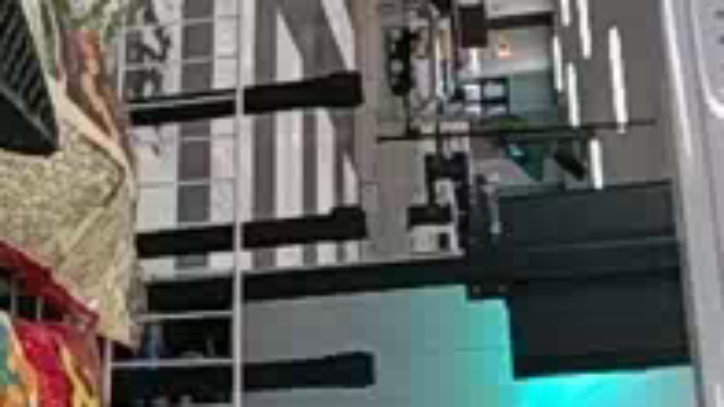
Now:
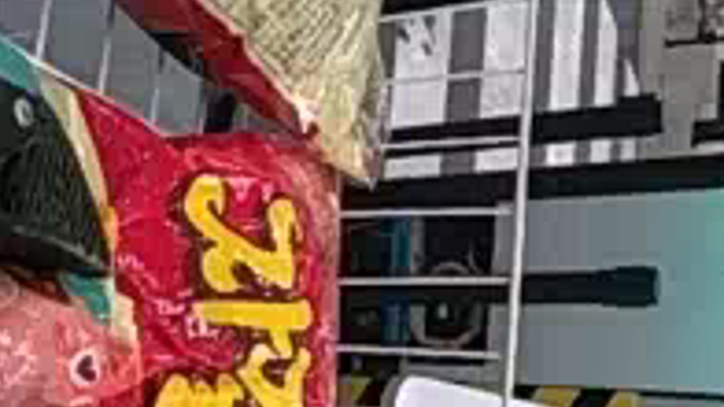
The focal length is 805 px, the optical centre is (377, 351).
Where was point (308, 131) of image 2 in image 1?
[92, 319]
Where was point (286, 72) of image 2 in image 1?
[78, 285]
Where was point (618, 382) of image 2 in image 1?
out of view
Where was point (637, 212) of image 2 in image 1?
[355, 301]
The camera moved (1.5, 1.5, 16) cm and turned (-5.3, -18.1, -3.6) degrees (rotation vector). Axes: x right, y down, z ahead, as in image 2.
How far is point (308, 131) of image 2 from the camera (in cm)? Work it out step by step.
Same point in image 1: (92, 319)
Lens distortion: small
With the camera's turn undone = (92, 319) rotated by (5.3, 18.1, 3.6) degrees = (361, 238)
Disparity in y = 238 - 131 = 107 px
Pixels from centre = 238 - 351 = -113 px
Depth = (focal length × move down - pixels from centre × move ahead) / disparity = (805 × 1.5 - (-113) × 16) / 107 = (1207.5 - (-1808)) / 107 = 3015.5 / 107 = 28.2 cm
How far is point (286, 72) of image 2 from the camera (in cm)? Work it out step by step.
Same point in image 1: (78, 285)
Lens distortion: small
With the camera's turn undone = (78, 285) rotated by (5.3, 18.1, 3.6) degrees = (350, 205)
Disparity in y = 205 - 72 = 133 px
Pixels from centre = 205 - 351 = -146 px
Depth = (focal length × move down - pixels from centre × move ahead) / disparity = (805 × 1.5 - (-146) × 16) / 133 = (1207.5 - (-2336)) / 133 = 3543.5 / 133 = 26.6 cm
